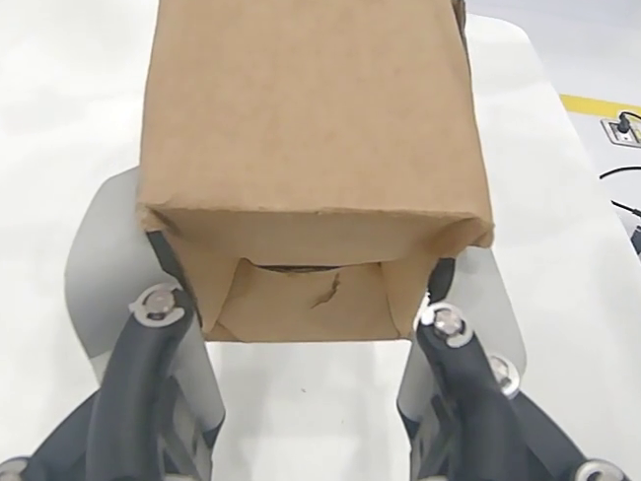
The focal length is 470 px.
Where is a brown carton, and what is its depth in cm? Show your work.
Location: (314, 171)
Endpoints: (142, 143), (483, 164)
Apparent size = sqrt((483 - 142)^2 + (164 - 143)^2) = 342 px
Physical size: about 7.2 cm
Depth = focal length * physical size / apparent size = 470 * 7.2 / 342 = 9.9 cm
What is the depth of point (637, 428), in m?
0.243
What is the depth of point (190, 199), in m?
0.091
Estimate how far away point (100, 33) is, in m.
0.436
